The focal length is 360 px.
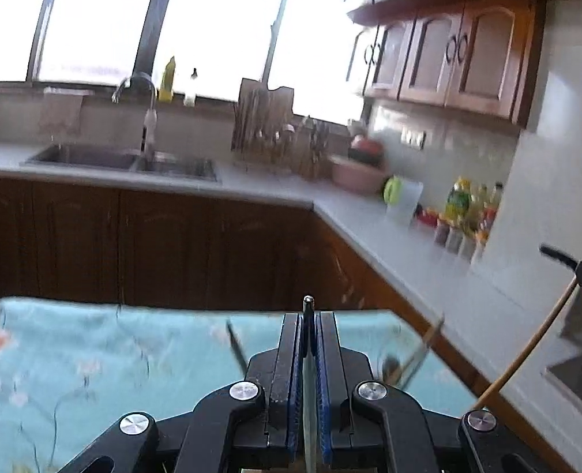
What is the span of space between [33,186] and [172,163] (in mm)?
642

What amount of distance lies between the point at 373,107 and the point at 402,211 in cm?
89.9

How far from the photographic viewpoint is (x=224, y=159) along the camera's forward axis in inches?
68.80

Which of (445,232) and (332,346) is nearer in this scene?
(332,346)

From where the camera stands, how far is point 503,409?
486mm

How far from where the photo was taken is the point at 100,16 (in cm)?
141.4

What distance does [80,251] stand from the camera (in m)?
1.145

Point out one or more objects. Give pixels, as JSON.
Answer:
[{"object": "thin grey metal utensil", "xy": [309, 430]}]

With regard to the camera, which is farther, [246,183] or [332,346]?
[246,183]

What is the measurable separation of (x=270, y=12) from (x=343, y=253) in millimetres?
1451

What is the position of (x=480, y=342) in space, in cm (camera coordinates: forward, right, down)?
(61.4, 37.3, 21.2)

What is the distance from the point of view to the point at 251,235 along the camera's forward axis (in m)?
1.332

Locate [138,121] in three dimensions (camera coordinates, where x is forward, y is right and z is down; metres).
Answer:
(1.560, -0.748, -0.555)

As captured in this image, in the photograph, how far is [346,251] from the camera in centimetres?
109.5

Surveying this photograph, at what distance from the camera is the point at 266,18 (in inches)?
67.25

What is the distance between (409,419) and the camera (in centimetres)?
6.7

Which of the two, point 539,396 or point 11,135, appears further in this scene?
point 11,135

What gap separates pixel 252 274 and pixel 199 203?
1.131 feet
